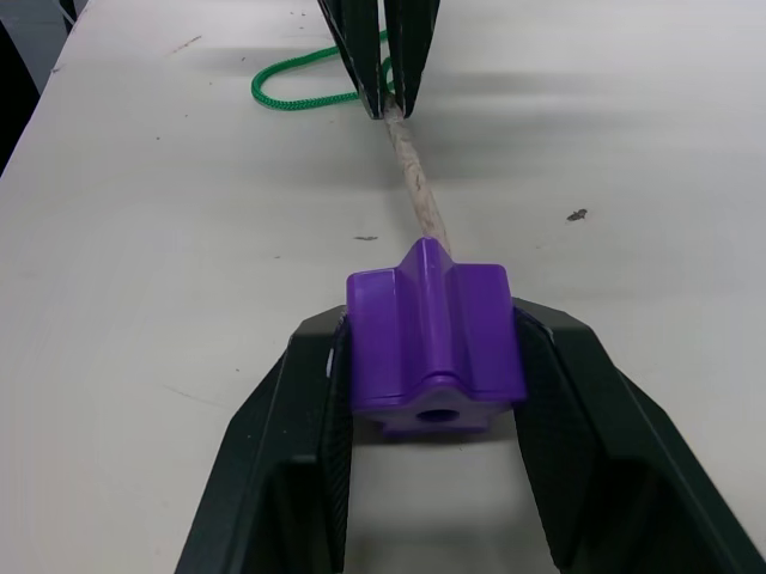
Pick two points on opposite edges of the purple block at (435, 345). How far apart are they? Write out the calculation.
Physical size ≈ 3.5 cm
Edge pixels: (431, 238), (439, 429)
Apparent size = √((439 − 431)² + (429 − 238)²) = 191 px
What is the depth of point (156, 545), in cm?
8.0
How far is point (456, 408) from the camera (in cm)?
7.8
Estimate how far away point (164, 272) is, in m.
0.11
